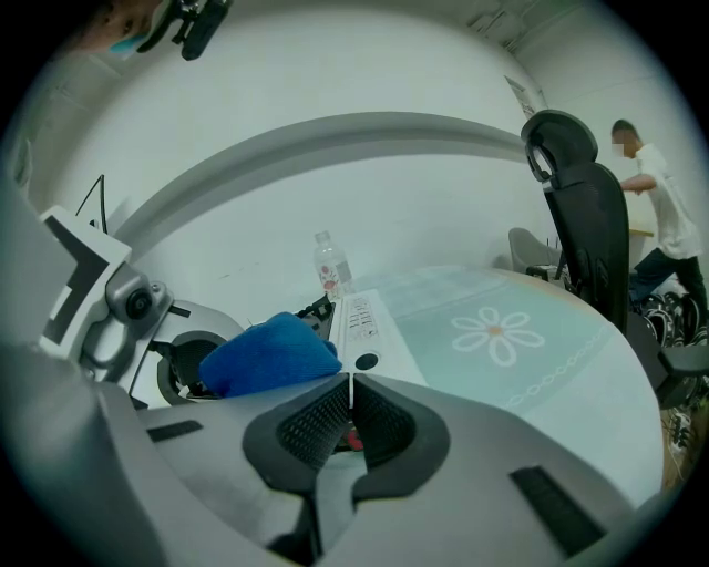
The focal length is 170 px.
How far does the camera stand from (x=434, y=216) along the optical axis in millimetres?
840

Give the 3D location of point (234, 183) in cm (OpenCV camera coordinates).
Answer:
(-56.9, -49.8, 61.4)

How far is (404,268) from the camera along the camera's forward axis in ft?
2.89

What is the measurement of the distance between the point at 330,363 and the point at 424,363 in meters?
0.19

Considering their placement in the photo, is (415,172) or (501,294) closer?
(501,294)

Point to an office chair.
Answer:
(587, 223)

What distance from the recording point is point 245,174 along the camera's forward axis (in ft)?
2.02

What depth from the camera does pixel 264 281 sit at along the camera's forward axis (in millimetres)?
758

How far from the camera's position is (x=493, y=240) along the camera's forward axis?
0.96m

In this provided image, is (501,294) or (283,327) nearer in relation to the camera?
(283,327)

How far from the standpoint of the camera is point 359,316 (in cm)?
24.5

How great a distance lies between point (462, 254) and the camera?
3.059ft

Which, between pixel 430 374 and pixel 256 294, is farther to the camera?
pixel 256 294

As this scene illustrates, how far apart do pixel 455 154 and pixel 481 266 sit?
2.453ft

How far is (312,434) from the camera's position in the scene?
0.207ft

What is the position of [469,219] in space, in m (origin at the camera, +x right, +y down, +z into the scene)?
(0.717, -0.430, 0.886)

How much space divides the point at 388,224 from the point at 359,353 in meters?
0.77

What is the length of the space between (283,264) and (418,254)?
70.4cm
